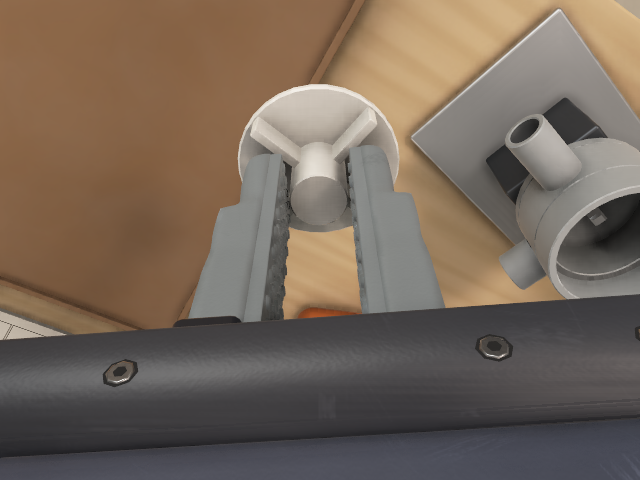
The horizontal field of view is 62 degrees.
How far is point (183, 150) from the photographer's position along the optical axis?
13.52 inches

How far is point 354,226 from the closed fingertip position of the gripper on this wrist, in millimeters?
36

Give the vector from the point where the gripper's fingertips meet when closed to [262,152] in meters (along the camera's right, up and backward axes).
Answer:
(-0.018, 0.009, -0.007)

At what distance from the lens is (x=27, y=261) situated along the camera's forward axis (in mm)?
392

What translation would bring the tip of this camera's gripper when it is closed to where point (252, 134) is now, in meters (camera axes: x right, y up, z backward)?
(-0.019, 0.012, 0.007)

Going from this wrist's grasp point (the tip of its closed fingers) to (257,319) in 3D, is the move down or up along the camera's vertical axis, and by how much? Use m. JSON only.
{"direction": "down", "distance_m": 0.033}

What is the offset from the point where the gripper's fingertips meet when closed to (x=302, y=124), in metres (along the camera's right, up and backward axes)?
(-0.005, 0.017, -0.001)

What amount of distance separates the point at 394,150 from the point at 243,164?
1.90 inches

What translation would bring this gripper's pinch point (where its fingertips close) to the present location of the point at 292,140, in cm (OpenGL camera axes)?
(-0.8, 1.3, -0.4)

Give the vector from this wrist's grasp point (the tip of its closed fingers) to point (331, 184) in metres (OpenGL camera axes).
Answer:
(0.004, -0.003, 0.012)

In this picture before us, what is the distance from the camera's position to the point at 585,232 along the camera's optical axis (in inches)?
12.56

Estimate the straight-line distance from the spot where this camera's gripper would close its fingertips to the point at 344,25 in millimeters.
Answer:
169

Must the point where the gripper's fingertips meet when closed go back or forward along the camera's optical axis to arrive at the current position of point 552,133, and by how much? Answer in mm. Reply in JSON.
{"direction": "forward", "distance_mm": 99}

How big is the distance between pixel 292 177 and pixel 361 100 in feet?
0.102

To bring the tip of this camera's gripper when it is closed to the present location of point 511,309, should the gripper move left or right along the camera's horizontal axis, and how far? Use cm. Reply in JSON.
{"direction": "right", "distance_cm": 2.8}

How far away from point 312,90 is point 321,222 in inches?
1.54

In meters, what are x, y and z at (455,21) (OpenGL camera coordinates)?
(0.078, 0.126, -0.308)

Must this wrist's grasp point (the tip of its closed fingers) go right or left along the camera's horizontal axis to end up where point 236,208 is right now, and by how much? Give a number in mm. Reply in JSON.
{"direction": "left", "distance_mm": 20}

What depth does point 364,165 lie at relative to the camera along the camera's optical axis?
0.145 m

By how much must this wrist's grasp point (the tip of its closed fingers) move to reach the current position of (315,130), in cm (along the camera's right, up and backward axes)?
(-0.1, 1.5, -0.3)
